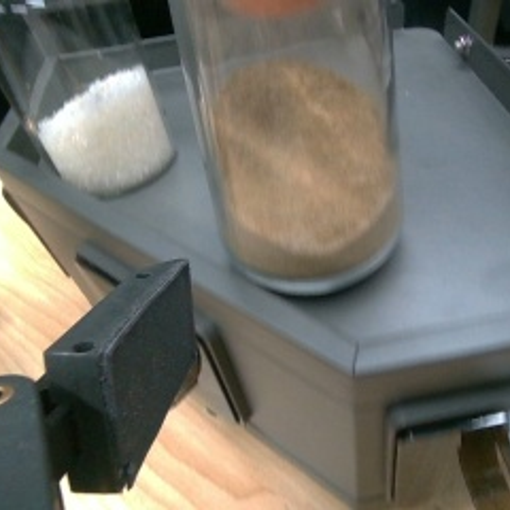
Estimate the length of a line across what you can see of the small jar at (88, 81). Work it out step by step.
Actual size ≈ 5.4 cm
Edges: (13, 105), (142, 65)
Size in pixels = √((142 − 13)² + (105 − 65)²) = 135 px
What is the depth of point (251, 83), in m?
0.12
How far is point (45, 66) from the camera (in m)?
0.17
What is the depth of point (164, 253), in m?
0.15
